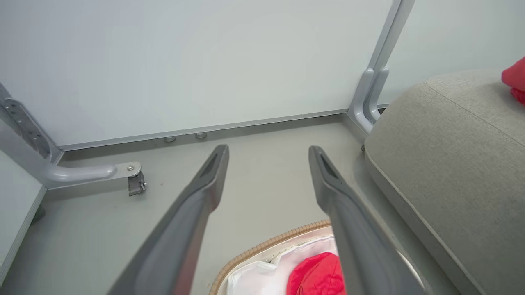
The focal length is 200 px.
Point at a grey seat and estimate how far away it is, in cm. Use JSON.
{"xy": [445, 142], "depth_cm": 34.9}
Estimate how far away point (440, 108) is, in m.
0.37
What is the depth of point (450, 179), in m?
0.34
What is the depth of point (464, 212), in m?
0.33
